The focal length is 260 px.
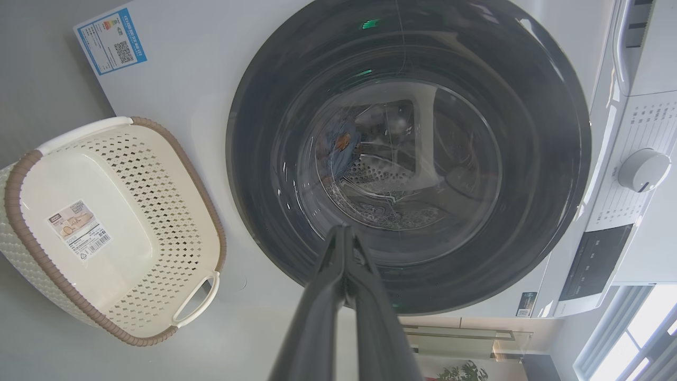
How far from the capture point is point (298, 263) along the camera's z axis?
432 mm

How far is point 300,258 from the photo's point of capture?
43.0 cm

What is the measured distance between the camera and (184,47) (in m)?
0.32

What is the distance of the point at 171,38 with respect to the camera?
1.020ft

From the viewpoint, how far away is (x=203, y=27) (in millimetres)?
301

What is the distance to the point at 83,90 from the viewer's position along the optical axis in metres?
0.34
